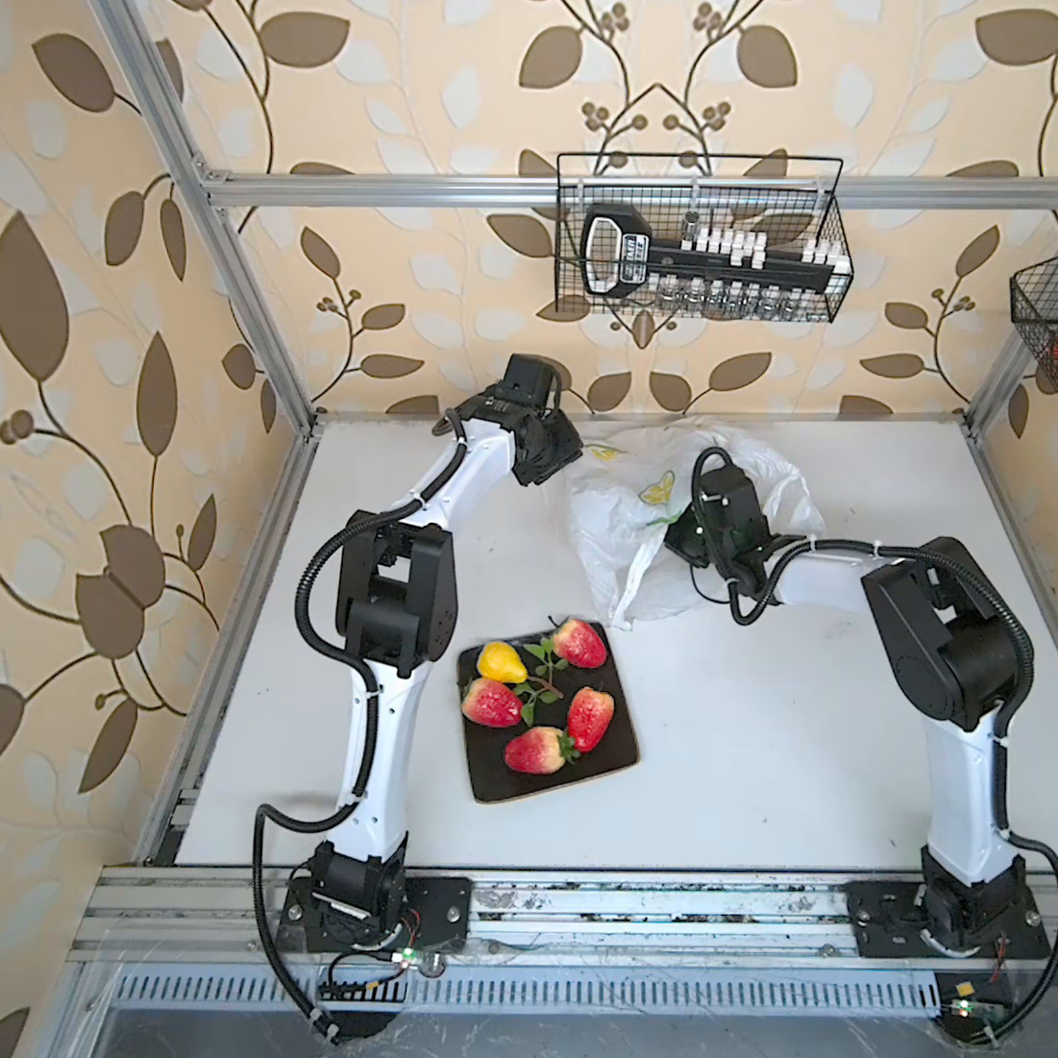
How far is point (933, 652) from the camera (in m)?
0.55
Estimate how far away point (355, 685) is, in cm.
63.1
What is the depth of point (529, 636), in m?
0.96
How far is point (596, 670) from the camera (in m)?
0.92
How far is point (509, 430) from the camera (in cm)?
75.3
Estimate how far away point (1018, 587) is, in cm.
102.3
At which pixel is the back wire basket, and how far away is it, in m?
(646, 252), 0.853 m
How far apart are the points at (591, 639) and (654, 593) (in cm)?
10.2
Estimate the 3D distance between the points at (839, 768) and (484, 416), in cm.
60.6
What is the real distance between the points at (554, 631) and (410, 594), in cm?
35.5
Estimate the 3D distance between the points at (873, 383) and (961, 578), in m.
0.70
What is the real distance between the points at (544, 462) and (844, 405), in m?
0.62
